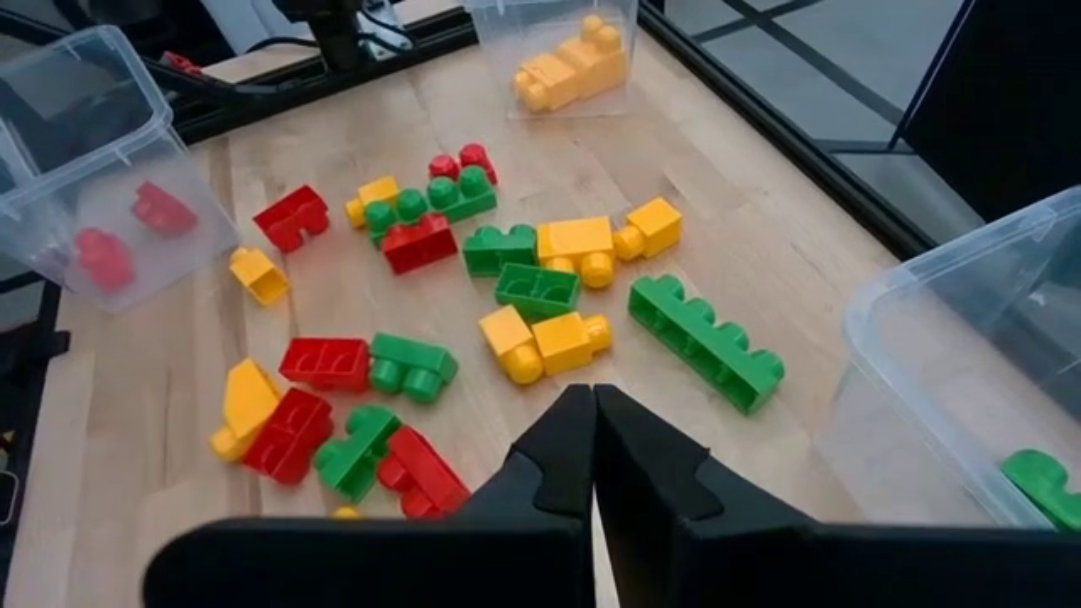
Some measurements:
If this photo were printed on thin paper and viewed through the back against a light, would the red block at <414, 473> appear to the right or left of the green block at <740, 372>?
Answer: right
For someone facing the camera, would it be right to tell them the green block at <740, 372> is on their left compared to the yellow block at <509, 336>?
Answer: yes
